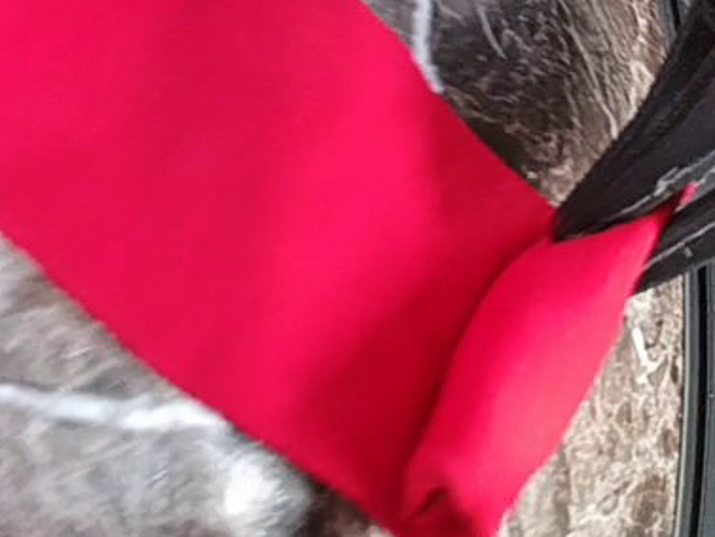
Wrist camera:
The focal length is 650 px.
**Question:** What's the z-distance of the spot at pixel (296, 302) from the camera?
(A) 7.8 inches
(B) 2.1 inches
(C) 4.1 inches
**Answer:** C

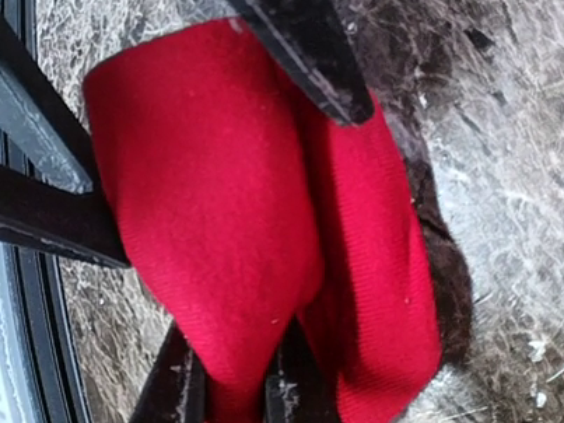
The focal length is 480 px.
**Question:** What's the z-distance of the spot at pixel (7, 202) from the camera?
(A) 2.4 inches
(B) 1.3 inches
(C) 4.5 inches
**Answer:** A

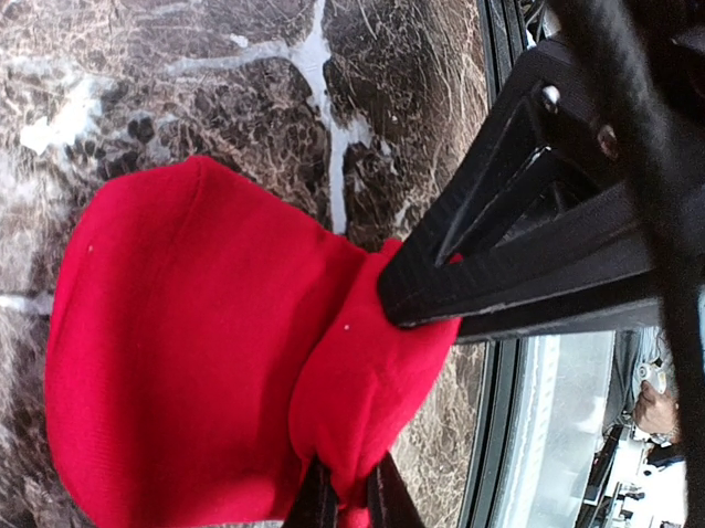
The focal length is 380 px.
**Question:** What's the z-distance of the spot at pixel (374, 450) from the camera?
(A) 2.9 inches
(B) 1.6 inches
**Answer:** A

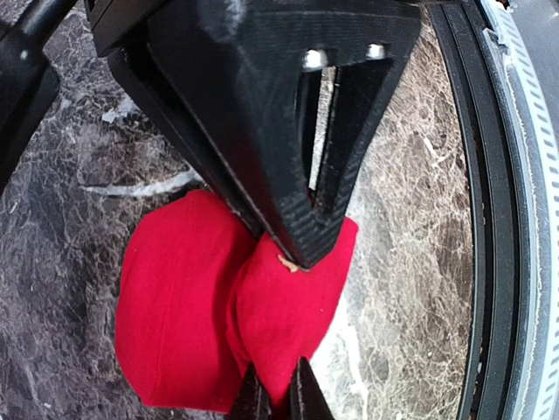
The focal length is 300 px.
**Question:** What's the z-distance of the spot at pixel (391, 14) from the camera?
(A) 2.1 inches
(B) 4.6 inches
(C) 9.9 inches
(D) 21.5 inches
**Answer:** A

